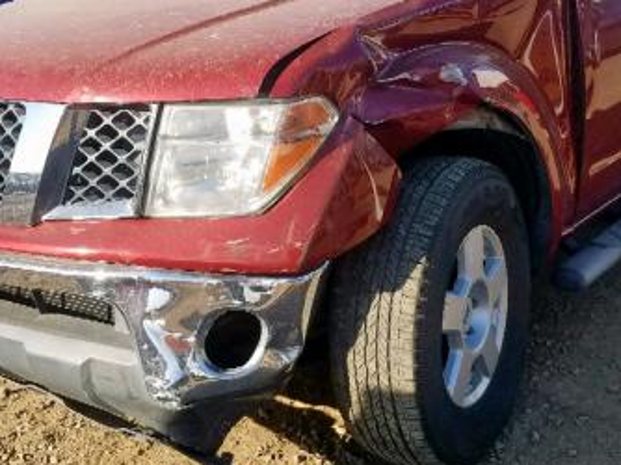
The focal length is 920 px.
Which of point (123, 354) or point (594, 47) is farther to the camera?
point (594, 47)

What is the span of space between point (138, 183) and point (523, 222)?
1.13 meters

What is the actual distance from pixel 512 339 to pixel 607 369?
60 centimetres

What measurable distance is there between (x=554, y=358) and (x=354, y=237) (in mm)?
1426

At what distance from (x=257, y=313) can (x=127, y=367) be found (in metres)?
0.28

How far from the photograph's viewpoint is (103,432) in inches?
110

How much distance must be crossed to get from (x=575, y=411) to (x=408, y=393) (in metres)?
0.86

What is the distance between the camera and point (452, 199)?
2.14m

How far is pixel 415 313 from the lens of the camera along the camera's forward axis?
6.70 ft

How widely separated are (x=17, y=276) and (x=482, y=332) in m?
1.18

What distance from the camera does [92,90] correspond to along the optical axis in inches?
74.5

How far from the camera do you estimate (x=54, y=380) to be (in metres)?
1.97

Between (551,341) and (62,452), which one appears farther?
(551,341)

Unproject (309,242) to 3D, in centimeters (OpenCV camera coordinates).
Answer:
(0, 2, 180)

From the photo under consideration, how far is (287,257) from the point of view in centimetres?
179

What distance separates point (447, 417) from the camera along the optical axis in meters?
2.25

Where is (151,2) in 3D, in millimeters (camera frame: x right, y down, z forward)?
(-428, -619, 2465)

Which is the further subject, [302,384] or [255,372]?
[302,384]

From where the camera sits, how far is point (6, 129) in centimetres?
200

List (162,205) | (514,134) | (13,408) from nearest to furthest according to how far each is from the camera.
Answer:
1. (162,205)
2. (514,134)
3. (13,408)

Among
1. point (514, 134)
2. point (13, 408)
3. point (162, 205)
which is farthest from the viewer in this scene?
point (13, 408)

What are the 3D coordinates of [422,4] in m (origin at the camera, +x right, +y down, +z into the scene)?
(0.27, -0.55, 2.19)

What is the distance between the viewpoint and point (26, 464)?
8.66 ft
